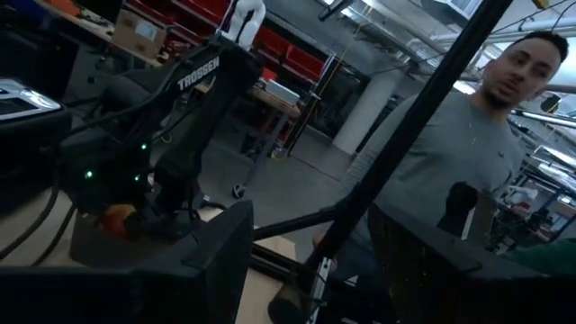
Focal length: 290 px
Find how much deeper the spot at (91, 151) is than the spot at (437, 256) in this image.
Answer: roughly 0.30 metres
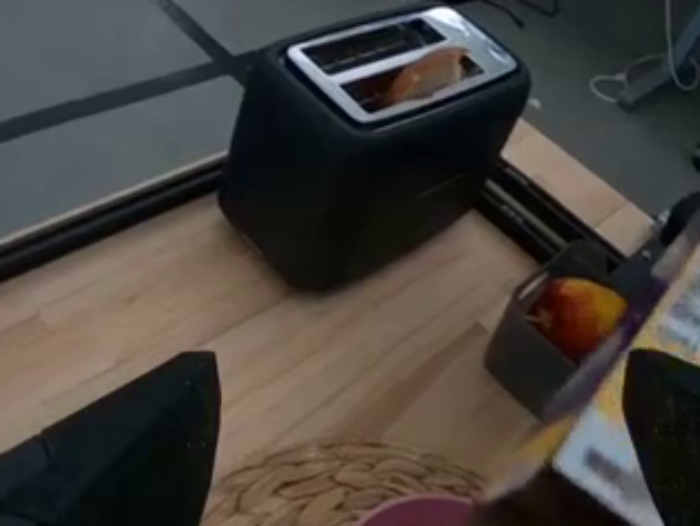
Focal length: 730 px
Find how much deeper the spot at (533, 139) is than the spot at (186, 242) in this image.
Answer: roughly 0.24 metres
